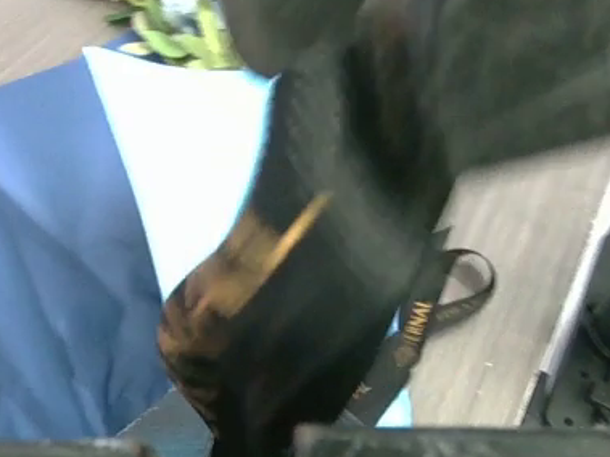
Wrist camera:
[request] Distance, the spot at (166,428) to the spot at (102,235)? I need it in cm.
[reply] 39.7 centimeters
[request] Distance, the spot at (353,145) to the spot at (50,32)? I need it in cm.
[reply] 59.3 centimeters
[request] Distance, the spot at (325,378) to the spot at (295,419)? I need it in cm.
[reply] 0.8 centimeters
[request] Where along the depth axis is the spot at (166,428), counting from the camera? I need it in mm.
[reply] 83 millimeters
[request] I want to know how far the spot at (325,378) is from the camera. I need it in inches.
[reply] 2.8 inches
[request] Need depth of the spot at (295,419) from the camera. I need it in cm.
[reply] 7.6 centimeters
